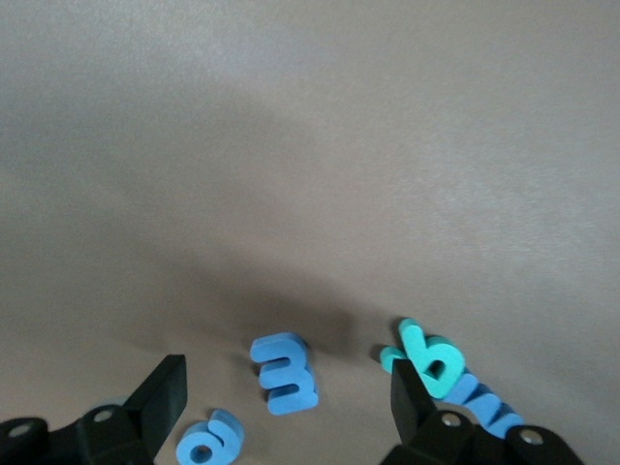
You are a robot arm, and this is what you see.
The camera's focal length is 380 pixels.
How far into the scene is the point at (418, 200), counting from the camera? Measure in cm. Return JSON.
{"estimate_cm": 16.0}
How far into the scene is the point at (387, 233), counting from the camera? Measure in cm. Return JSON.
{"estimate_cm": 16.3}
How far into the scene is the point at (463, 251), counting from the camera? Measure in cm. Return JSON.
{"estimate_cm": 16.4}
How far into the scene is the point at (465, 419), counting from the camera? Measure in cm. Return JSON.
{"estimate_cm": 10.6}
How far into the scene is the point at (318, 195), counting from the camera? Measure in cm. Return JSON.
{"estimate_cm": 16.0}
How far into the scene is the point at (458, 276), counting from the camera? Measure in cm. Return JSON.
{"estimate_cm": 16.6}
